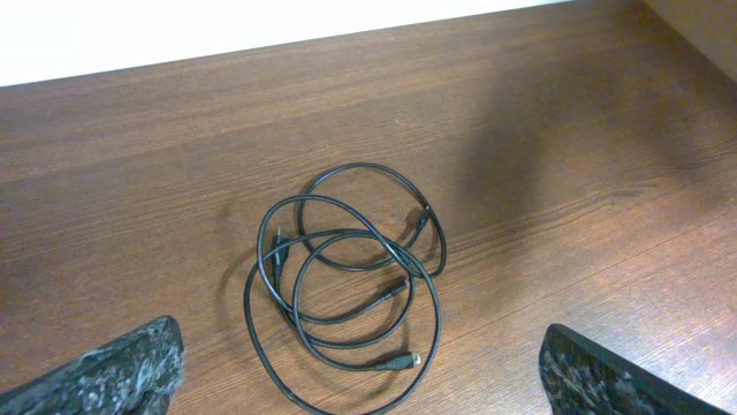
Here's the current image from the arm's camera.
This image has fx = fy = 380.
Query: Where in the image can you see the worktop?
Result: 576,137
